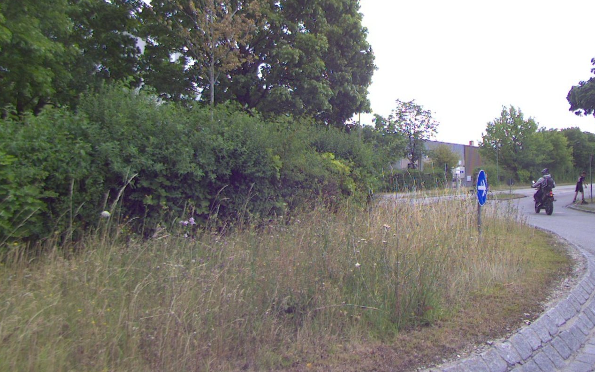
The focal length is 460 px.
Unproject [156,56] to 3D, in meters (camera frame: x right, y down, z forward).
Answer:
(-5.12, -4.56, 16.95)

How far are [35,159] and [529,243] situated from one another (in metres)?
6.99

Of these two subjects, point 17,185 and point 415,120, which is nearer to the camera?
point 17,185

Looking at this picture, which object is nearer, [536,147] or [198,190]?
[198,190]

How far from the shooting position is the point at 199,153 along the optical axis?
6.35m

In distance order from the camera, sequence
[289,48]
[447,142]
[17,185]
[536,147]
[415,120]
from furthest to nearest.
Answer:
[536,147]
[447,142]
[415,120]
[289,48]
[17,185]

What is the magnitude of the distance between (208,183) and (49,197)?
2.06m

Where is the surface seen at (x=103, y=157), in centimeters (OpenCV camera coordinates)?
(-241, -35, 594)

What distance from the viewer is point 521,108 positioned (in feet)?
214

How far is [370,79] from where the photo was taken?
16.3 meters

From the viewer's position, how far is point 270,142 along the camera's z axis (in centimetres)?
744

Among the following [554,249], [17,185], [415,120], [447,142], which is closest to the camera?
[17,185]

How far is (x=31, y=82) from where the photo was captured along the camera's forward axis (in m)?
8.86

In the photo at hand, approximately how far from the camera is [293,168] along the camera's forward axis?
728cm

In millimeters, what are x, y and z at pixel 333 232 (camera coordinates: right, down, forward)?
(560, 668, 7020)

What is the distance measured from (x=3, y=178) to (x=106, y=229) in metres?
1.28

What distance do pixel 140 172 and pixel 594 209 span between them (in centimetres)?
1819

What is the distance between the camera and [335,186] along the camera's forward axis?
847cm

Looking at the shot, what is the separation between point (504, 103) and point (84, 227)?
229ft

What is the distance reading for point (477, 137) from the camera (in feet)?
219

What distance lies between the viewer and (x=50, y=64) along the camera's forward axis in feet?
35.6

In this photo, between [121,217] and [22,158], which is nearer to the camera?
[22,158]

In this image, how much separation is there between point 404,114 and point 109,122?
45.7m
